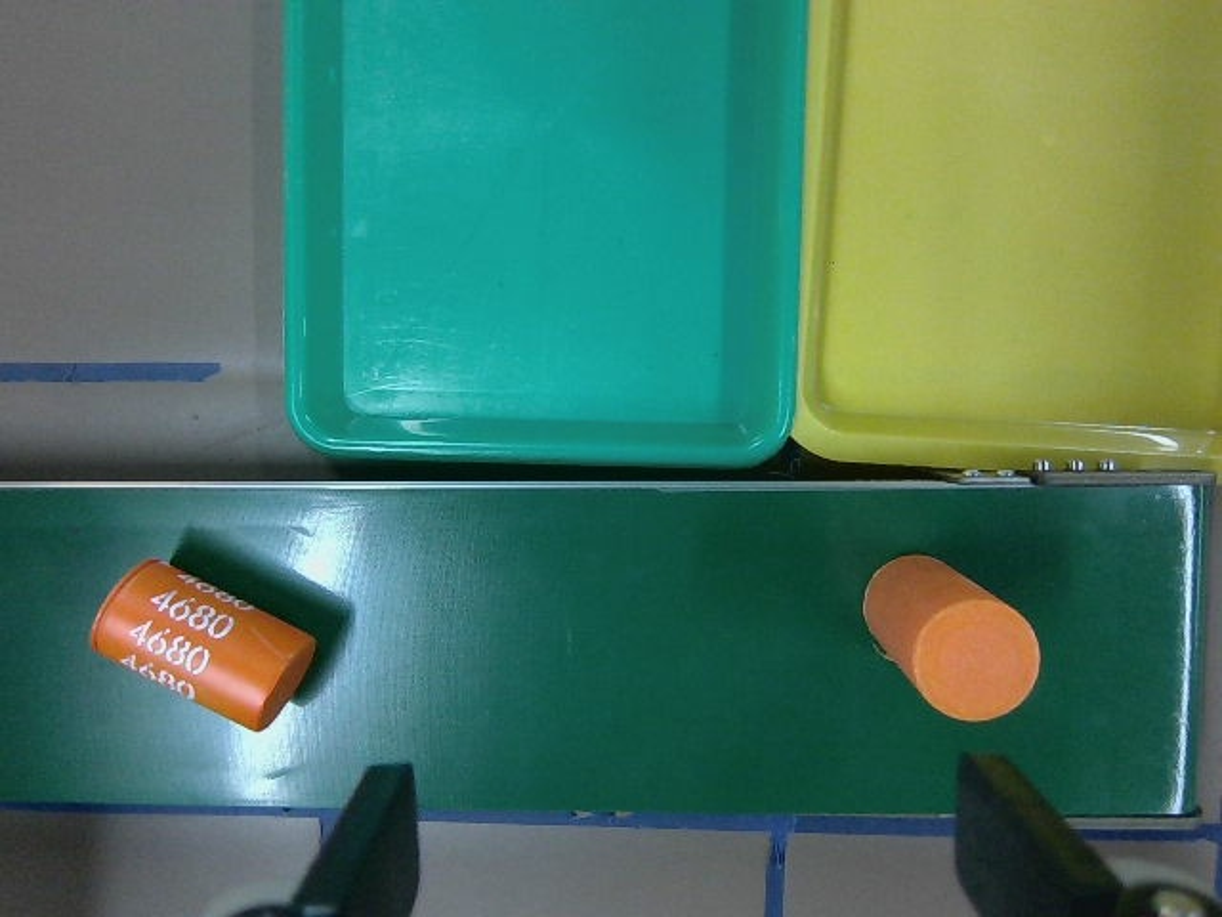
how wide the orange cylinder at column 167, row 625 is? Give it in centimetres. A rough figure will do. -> 4 cm
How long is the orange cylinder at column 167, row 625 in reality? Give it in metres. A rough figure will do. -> 0.09 m
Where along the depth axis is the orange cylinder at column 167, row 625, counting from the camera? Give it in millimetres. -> 381 mm
